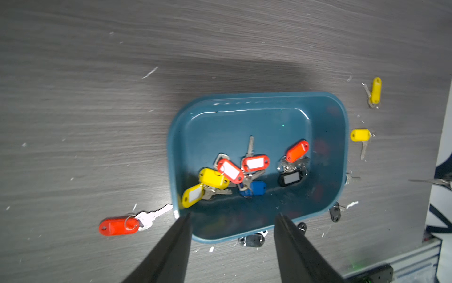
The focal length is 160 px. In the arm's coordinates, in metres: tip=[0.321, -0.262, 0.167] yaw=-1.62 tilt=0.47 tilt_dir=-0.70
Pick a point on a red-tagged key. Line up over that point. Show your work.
Red-tagged key: at (228, 169)
Where the gripper would land: (199, 164)
Error right in the image ≈ 0.042 m
Error up in the image ≈ -0.009 m
Image right, in the arm's axes = (cos(yaw), sin(yaw)) = (cos(-1.62), sin(-1.62)) = (-0.049, -0.999)
Image up, in the arm's axes = (-sin(yaw), cos(yaw)) = (0.999, -0.049)
Move = error right × image right + error up × image up = 0.042 × (-0.049, -0.999) + (-0.009) × (0.999, -0.049) = (-0.011, -0.042) m
Target = tip + move = (0.321, -0.262) + (-0.011, -0.042) = (0.310, -0.304) m
Length of the move = √((-0.011)² + (-0.042)²) = 0.043 m
Already lined up (within 0.02 m)? 0.043 ≥ 0.02, so no
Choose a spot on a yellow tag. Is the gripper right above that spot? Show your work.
Yellow tag: at (211, 177)
Where the gripper would land: (199, 164)
Error right in the image ≈ 0.016 m
Error up in the image ≈ -0.017 m
Image right, in the arm's axes = (cos(yaw), sin(yaw)) = (cos(-1.62), sin(-1.62)) = (-0.049, -0.999)
Image up, in the arm's axes = (-sin(yaw), cos(yaw)) = (0.999, -0.049)
Move = error right × image right + error up × image up = 0.016 × (-0.049, -0.999) + (-0.017) × (0.999, -0.049) = (-0.018, -0.015) m
Target = tip + move = (0.321, -0.262) + (-0.018, -0.015) = (0.303, -0.277) m
Length of the move = √((-0.018)² + (-0.015)²) = 0.023 m
Lined up (within 0.02 m)? 0.023 ≥ 0.02, so no
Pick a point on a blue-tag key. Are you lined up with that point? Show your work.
Blue-tag key: at (258, 189)
Where the gripper would land: (199, 164)
Error right in the image ≈ 0.093 m
Error up in the image ≈ -0.045 m
Image right, in the arm's axes = (cos(yaw), sin(yaw)) = (cos(-1.62), sin(-1.62)) = (-0.049, -0.999)
Image up, in the arm's axes = (-sin(yaw), cos(yaw)) = (0.999, -0.049)
Move = error right × image right + error up × image up = 0.093 × (-0.049, -0.999) + (-0.045) × (0.999, -0.049) = (-0.050, -0.091) m
Target = tip + move = (0.321, -0.262) + (-0.050, -0.091) = (0.271, -0.353) m
Length of the move = √((-0.050)² + (-0.091)²) = 0.104 m
Lined up (within 0.02 m)? 0.104 ≥ 0.02, so no
